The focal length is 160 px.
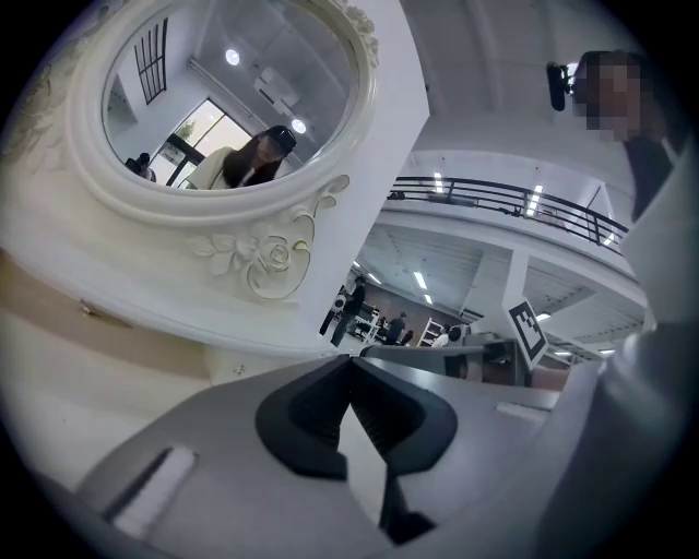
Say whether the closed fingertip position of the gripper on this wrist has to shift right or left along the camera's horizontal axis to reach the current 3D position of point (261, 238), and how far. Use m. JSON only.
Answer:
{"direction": "left", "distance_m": 0.156}

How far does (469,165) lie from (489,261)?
8.476ft

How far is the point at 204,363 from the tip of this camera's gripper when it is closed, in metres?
0.246

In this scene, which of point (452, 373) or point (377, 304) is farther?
point (377, 304)

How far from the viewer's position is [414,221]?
2.609 m

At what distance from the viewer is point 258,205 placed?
0.223 m

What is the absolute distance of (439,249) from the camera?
3048mm

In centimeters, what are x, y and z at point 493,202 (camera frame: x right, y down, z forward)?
(270.1, -142.6, 237.3)

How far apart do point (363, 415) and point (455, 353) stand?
8.4 cm

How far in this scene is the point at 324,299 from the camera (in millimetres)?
474

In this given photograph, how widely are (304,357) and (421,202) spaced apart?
3.069 metres

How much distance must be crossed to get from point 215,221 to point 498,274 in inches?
160.20

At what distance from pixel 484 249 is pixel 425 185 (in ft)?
5.942

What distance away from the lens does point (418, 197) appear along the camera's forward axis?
10.003 feet

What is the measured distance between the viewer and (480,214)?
6.688 ft

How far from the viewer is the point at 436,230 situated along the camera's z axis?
234.9 centimetres

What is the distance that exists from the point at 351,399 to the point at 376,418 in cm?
2.8

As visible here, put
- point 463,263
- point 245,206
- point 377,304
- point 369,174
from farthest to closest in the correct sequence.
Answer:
point 377,304, point 463,263, point 369,174, point 245,206

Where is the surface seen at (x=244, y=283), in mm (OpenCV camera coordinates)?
(-180, 9, 252)

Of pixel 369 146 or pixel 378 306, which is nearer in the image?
pixel 369 146

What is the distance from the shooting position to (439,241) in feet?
8.476

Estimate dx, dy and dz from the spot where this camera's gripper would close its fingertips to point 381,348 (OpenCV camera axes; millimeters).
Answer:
(18, 6, 19)

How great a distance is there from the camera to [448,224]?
90.24 inches

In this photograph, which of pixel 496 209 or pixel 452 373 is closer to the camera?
pixel 452 373

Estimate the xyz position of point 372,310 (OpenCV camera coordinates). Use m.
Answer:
(0.788, 1.135, 5.570)

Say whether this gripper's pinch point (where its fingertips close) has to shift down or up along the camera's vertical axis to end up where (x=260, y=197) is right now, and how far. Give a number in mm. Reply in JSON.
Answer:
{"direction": "up", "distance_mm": 177}

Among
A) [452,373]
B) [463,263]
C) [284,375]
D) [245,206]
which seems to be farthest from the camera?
[463,263]
